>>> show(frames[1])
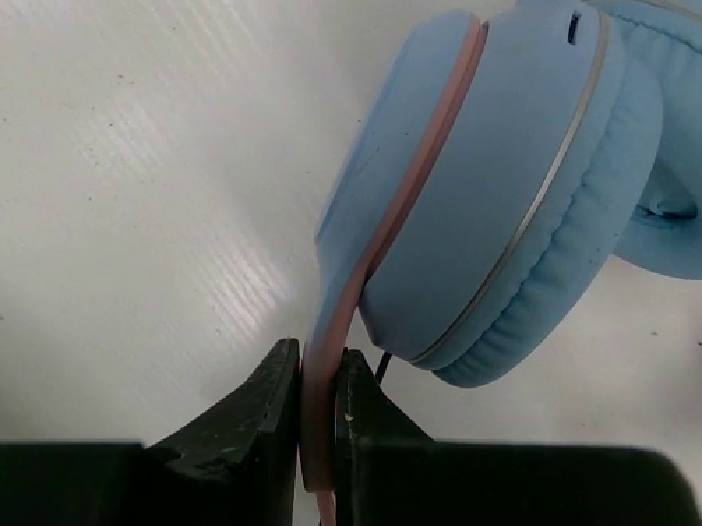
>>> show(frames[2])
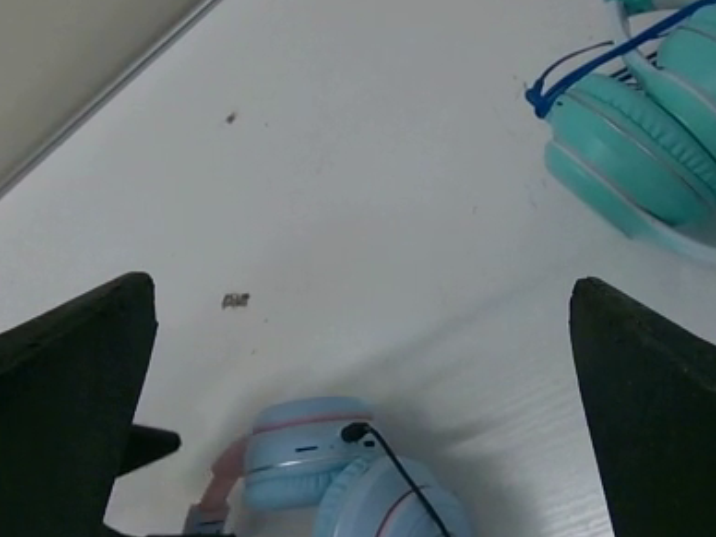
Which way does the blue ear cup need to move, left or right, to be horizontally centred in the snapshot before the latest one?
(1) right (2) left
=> 2
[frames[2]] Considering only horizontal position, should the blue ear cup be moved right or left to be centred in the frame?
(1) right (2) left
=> 2
